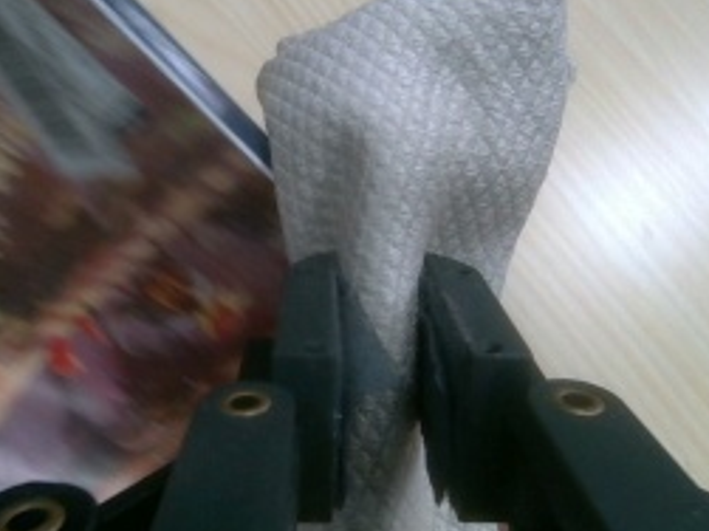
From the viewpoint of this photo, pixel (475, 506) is 7.8 cm away.
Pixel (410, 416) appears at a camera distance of 9.0 cm.
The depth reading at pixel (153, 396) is 16.4 cm.
